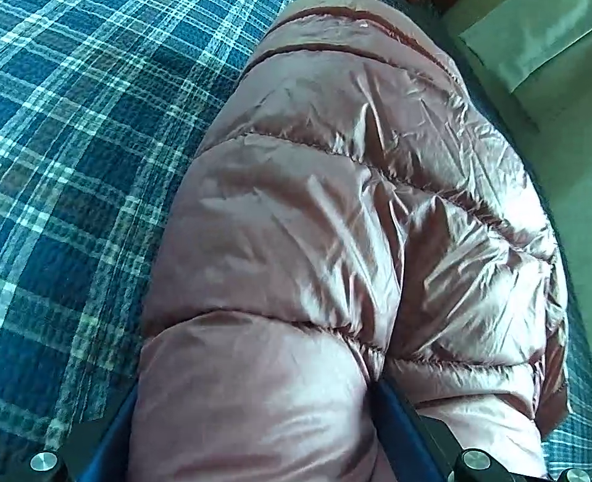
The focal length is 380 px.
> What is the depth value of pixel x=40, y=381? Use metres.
0.086 m.
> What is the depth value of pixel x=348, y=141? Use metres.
0.117 m.
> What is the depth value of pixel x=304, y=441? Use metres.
0.080 m.
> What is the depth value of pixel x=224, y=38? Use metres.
0.229 m.
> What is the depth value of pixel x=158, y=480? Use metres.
0.071 m.
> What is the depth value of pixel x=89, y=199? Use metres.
0.122 m.
